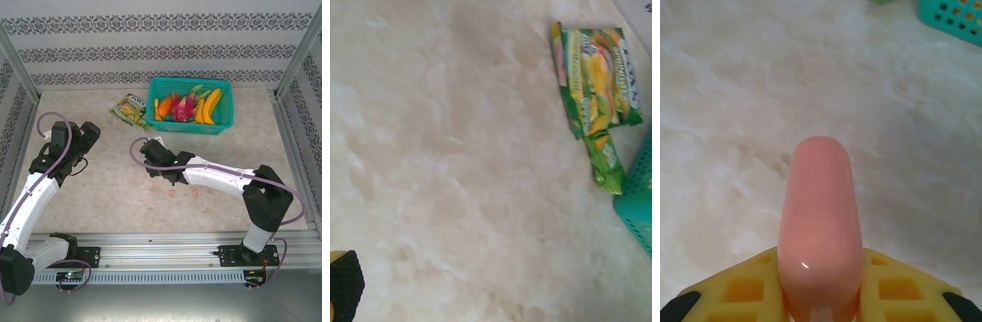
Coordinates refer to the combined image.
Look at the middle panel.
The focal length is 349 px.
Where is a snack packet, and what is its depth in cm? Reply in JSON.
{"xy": [596, 90], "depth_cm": 41.6}
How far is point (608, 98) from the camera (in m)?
0.436
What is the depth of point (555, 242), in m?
0.377
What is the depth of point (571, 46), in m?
0.402
